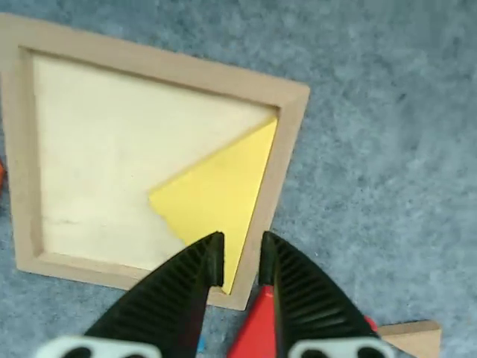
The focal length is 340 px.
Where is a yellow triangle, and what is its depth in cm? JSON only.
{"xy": [211, 198], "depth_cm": 15.4}
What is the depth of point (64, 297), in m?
0.191
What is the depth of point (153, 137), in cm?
14.9
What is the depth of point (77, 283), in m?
0.187
